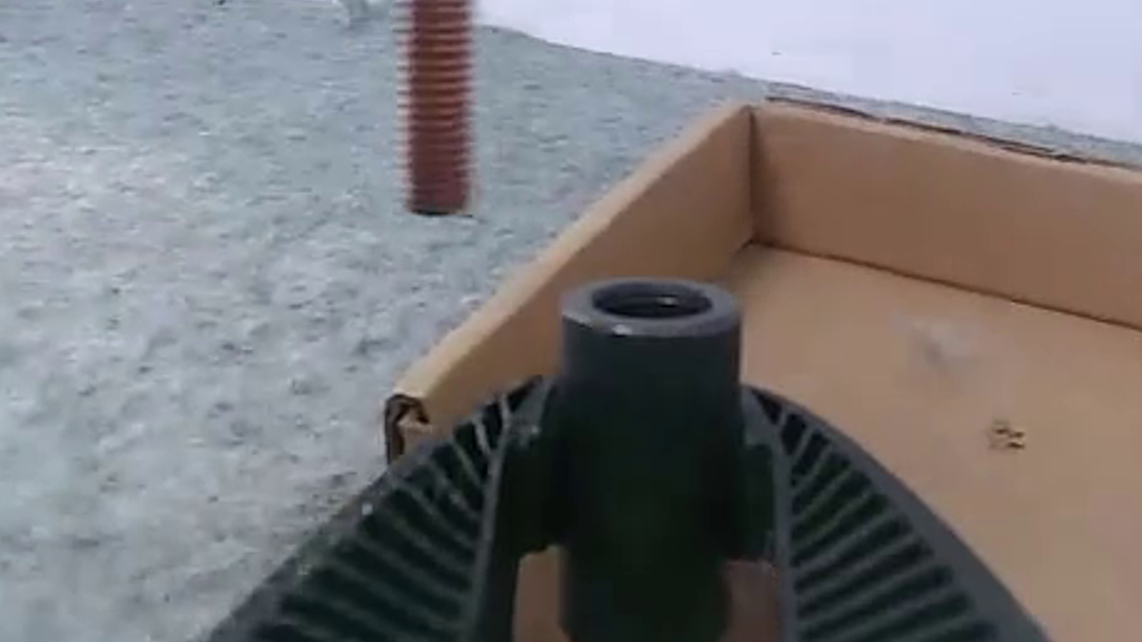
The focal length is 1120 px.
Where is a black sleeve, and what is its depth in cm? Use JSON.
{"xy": [648, 413], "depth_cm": 11.0}
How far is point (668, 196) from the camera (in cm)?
27.0
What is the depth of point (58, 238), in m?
0.305
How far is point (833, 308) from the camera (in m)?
0.304
